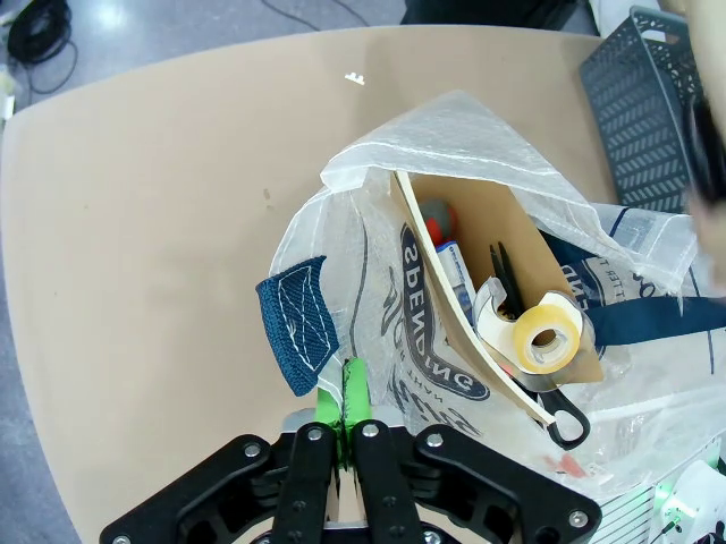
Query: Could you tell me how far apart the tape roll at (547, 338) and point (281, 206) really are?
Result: Straight line: 0.253 metres.
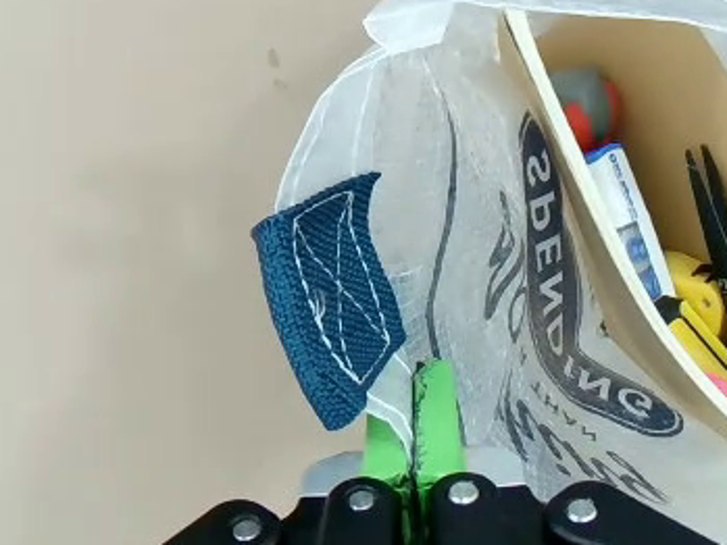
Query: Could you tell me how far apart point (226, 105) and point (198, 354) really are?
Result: Straight line: 0.127 metres.
